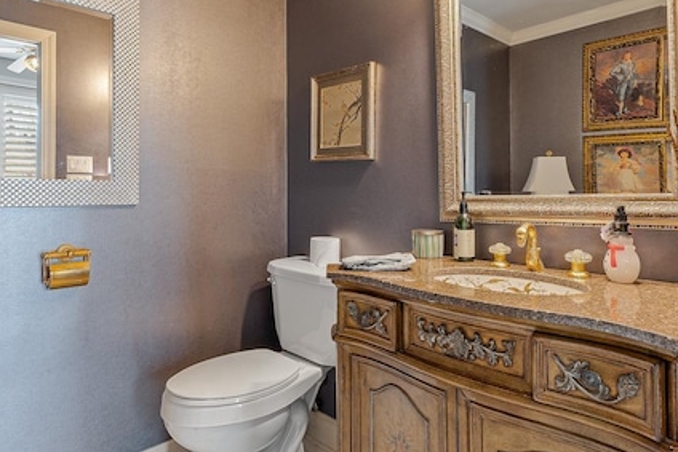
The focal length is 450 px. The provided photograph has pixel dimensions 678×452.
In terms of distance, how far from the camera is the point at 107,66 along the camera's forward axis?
1.62 meters

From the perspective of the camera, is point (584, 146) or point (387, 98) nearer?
point (584, 146)

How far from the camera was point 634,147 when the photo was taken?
1.21 m

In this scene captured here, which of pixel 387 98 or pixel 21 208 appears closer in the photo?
pixel 21 208

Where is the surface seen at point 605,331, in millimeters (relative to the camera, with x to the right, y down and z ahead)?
(455, 179, 806)

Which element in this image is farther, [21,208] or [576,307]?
[21,208]

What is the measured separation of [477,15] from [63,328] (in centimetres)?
180

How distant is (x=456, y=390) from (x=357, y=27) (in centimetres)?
145

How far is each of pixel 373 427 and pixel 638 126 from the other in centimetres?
106

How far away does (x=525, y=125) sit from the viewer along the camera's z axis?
140cm

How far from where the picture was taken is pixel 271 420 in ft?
5.08

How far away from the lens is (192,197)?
1887 mm

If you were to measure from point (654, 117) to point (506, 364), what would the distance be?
75cm

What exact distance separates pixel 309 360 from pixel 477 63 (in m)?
1.27

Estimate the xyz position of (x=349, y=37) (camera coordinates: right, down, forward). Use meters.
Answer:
(0.04, -0.80, 1.88)

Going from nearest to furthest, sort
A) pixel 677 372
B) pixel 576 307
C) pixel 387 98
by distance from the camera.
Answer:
pixel 677 372 → pixel 576 307 → pixel 387 98

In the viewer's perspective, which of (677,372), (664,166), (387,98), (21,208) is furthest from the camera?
(387,98)

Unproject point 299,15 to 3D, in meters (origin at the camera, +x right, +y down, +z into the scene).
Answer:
(-0.19, -1.01, 2.10)

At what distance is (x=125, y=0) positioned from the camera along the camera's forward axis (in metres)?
1.64

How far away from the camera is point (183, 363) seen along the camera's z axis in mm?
1894

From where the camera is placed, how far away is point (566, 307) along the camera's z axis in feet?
2.95

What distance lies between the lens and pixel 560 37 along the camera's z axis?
1.32 m

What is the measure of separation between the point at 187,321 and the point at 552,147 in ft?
4.99
